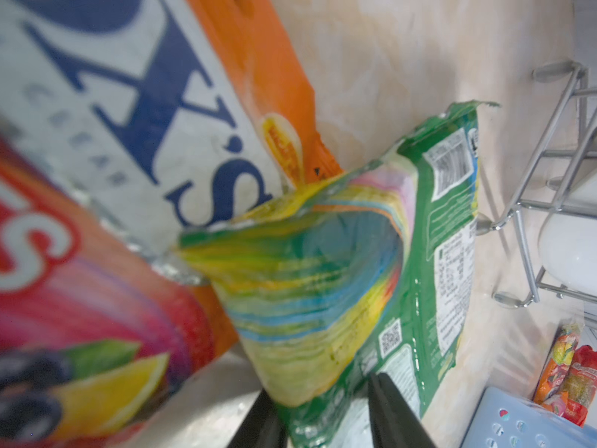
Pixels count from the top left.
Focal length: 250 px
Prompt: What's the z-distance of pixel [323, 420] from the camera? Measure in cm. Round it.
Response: 7

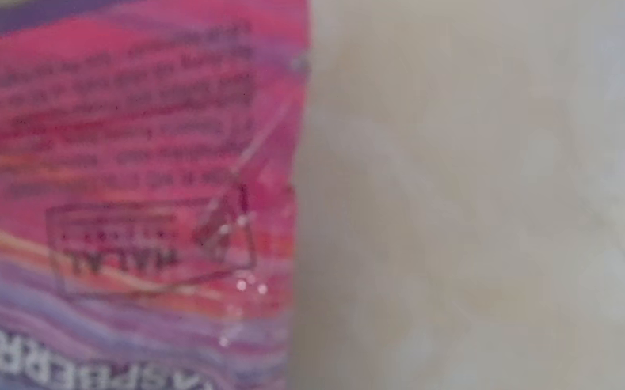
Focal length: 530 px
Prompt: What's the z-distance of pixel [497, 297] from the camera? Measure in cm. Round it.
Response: 7

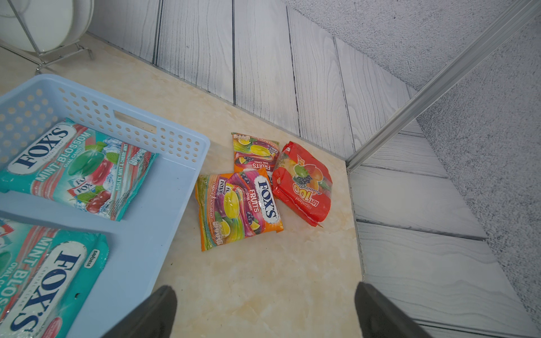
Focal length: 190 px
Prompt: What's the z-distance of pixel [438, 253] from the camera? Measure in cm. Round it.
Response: 36

